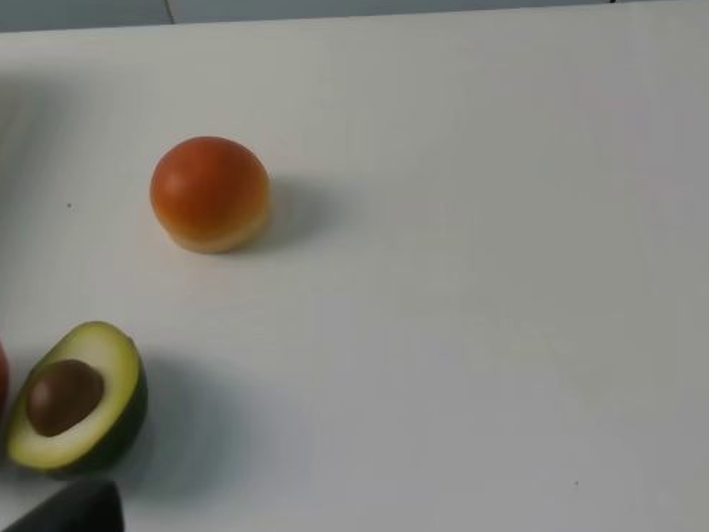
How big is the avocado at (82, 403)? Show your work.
Physical span ~ 6.9 cm
Edges: (48, 472), (119, 332)
Span in the image = sqrt((119 - 48)**2 + (472 - 332)**2) = 157 px
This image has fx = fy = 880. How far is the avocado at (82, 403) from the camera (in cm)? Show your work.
Distance = focal length * physical span / span in the image = 880 * 6.9 / 157 = 38.7 cm
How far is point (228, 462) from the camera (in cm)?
41.2
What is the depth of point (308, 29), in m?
0.629
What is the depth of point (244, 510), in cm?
39.6
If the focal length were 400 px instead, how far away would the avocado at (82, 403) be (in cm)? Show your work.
Distance = focal length * physical span / span in the image = 400 * 6.9 / 157 = 17.6 cm
